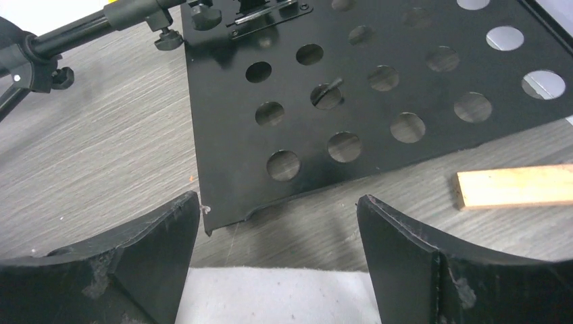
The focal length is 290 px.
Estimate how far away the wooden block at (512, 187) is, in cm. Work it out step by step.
True span ~ 2.7 cm
Endpoints: (511, 168), (513, 207)
Apparent span = sqrt((513 - 511)**2 + (207 - 168)**2) = 39 px
Distance = focal length * true span / apparent span = 290 * 2.7 / 39 = 20.1 cm
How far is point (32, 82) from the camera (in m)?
0.260
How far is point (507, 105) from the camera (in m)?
0.185
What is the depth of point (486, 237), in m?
0.196
